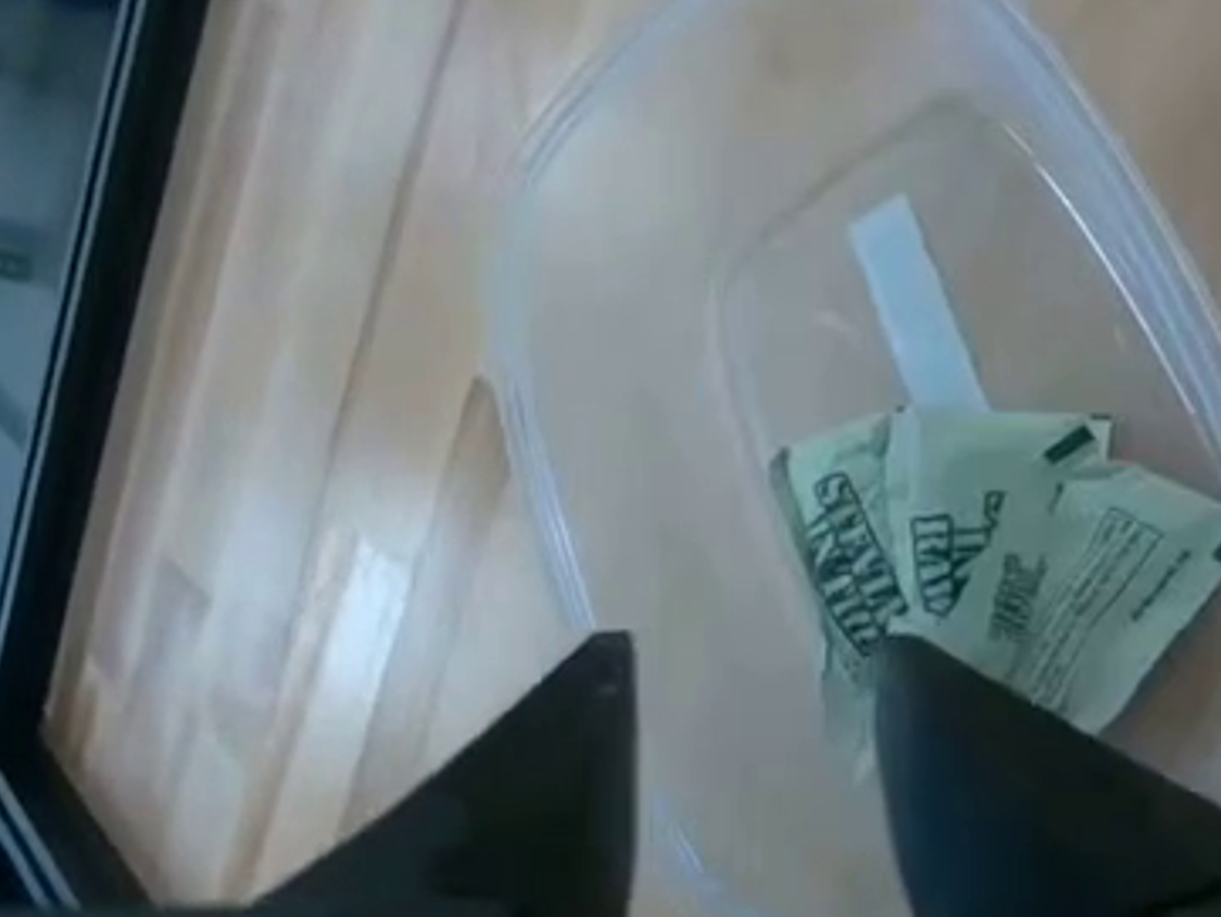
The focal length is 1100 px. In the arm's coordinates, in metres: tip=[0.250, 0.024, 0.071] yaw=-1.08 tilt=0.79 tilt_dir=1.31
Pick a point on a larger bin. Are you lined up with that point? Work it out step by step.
Larger bin: pixel (583, 549)
Going straight down, the gripper lands at: (1020, 675)
Offset right in the image ≈ -0.093 m
Offset up in the image ≈ 0.026 m
Image right, in the arm's axes = (cos(yaw), sin(yaw)) = (cos(-1.08), sin(-1.08)) = (0.471, -0.882)
Image up, in the arm's axes = (-sin(yaw), cos(yaw)) = (0.882, 0.471)
Move = offset right · image right + offset up · image up = -0.093 · (0.471, -0.882) + 0.026 · (0.882, 0.471) = (-0.021, 0.094) m
Goal = tip + move = (0.250, 0.024) + (-0.021, 0.094) = (0.229, 0.118) m
Length of the move = √((-0.021)² + 0.094²) = 0.096 m
Lined up (within 0.02 m)? 0.096 ≥ 0.02, so no
